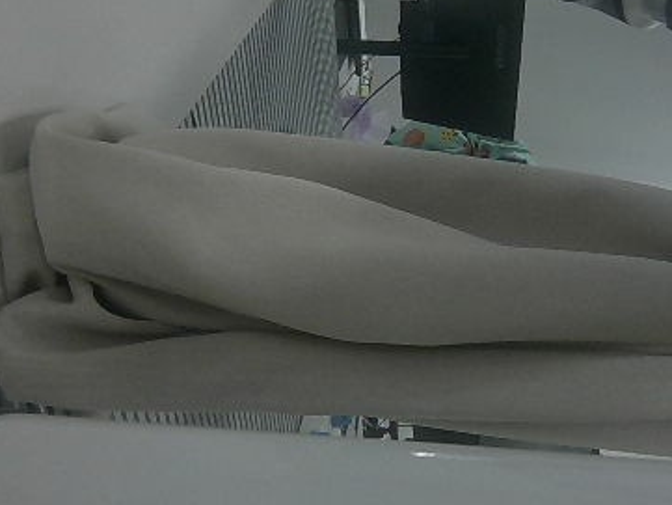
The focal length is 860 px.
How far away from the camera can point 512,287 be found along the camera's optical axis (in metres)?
0.619

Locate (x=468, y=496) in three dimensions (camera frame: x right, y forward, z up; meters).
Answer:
(0.041, 0.269, -0.076)

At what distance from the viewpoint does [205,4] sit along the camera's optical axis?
1062 mm

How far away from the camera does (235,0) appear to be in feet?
3.803

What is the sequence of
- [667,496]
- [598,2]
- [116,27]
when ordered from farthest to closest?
1. [598,2]
2. [116,27]
3. [667,496]

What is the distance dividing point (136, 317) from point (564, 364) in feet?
1.084

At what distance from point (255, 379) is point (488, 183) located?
0.783ft

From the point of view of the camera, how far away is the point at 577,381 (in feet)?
2.051

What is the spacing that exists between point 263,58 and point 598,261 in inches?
31.09

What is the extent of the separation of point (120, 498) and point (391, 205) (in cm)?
44.3

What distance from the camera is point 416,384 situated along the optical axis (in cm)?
63.6

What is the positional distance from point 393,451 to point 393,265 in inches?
12.95

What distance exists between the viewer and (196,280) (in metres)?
0.627

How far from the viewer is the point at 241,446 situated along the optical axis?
1.004 feet

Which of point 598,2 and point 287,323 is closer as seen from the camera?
point 287,323

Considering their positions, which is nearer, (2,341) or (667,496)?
(667,496)

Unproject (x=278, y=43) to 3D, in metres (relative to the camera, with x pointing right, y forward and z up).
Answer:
(-0.091, 1.372, 0.331)

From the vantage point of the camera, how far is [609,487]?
10.51 inches

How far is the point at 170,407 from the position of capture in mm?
651

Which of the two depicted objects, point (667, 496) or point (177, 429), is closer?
point (667, 496)

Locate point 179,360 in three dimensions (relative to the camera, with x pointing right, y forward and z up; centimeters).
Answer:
(-11.4, 65.6, -7.9)

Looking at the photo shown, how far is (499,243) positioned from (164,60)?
0.459 meters

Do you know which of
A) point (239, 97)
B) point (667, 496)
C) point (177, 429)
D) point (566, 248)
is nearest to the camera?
point (667, 496)
